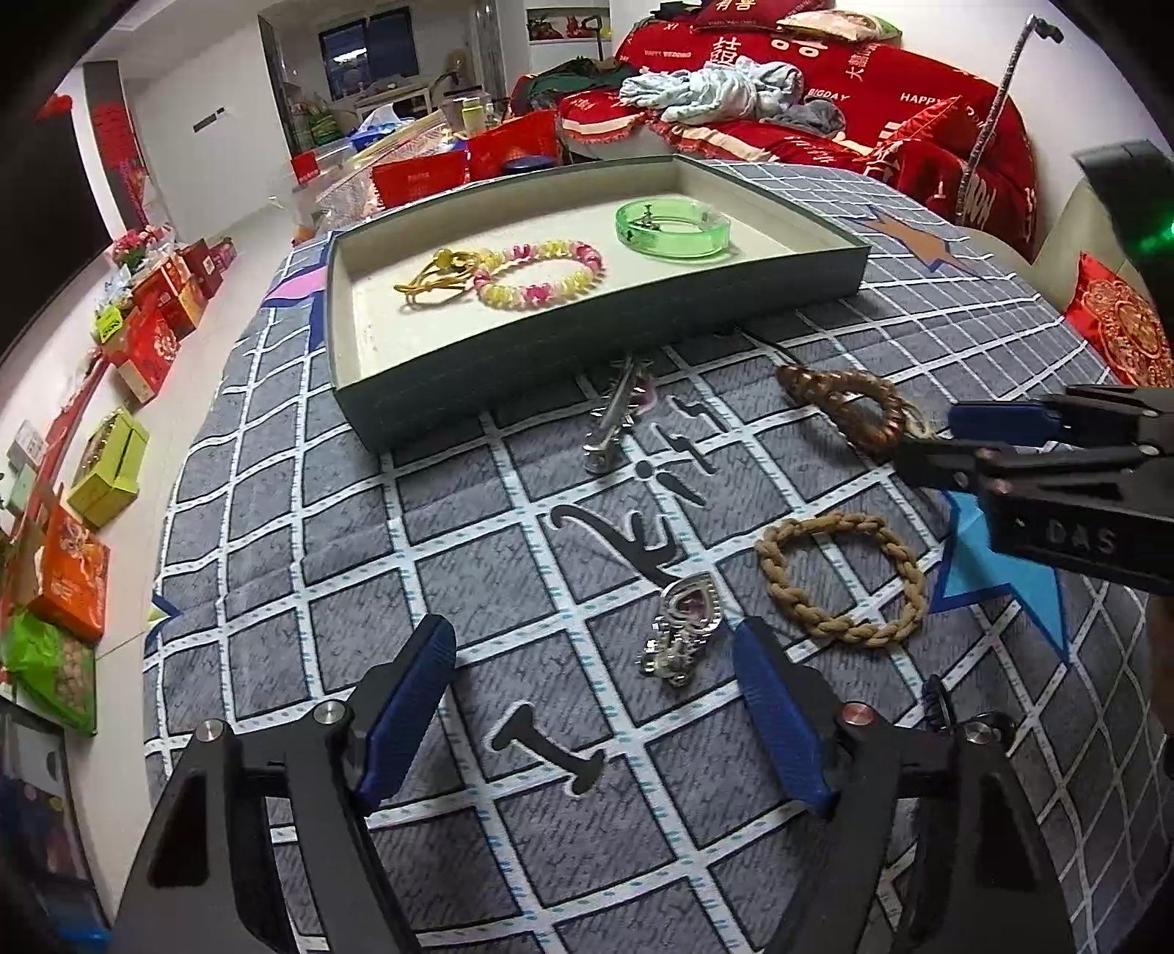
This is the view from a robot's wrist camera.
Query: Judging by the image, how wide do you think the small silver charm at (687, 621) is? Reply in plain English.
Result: 0.016 metres wide.
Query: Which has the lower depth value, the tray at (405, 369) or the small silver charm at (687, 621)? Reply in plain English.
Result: The small silver charm is the nearer one.
